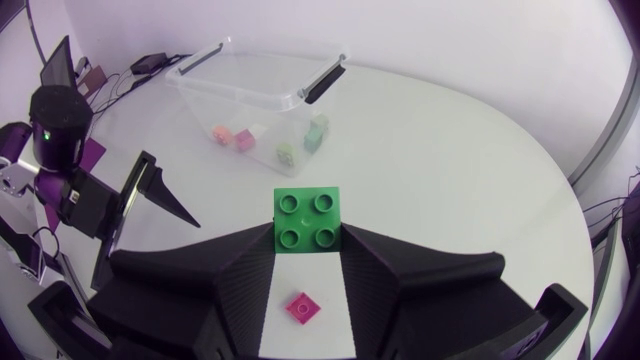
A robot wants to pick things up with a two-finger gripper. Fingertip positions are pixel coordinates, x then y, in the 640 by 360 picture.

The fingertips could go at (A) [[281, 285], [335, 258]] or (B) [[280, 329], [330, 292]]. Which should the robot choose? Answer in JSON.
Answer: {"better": "B", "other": "misses"}

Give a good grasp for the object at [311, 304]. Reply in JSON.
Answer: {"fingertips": [[289, 294], [319, 322]]}

